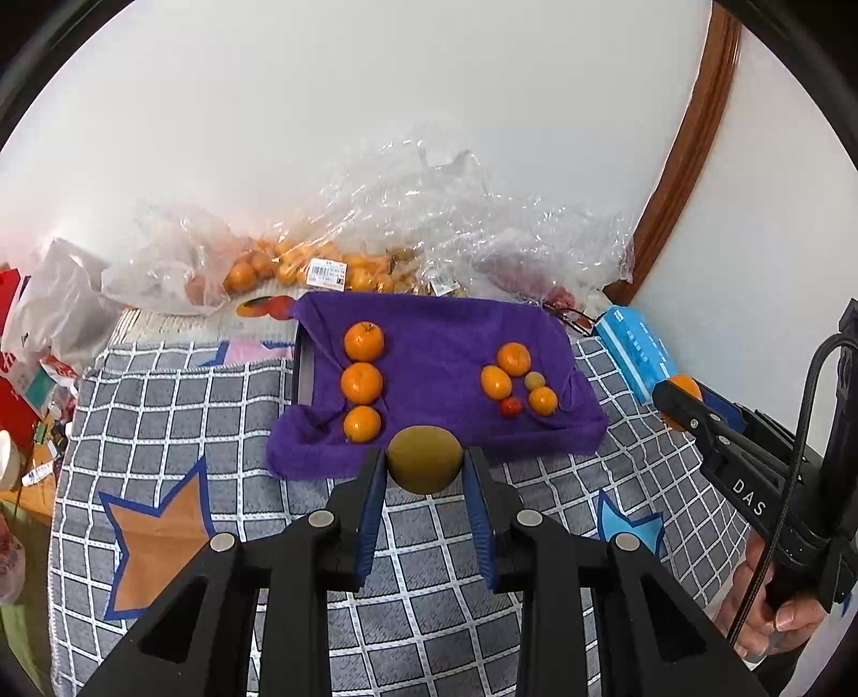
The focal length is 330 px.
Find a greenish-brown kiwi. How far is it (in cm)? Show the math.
Location: (424, 459)
Edge pixels: (424, 425), (424, 494)
Apparent size = 494 - 425 = 69 px
Actual size ≈ 2.5 cm
Depth = focal length × actual size / apparent size = 330 × 2.5 / 69 = 12.0 cm
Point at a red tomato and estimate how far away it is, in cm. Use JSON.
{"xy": [510, 407], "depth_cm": 34.3}
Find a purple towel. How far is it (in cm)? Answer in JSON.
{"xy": [440, 343], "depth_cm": 40.2}
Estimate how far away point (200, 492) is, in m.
0.222
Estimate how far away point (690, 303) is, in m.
0.511
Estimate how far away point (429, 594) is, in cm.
21.8
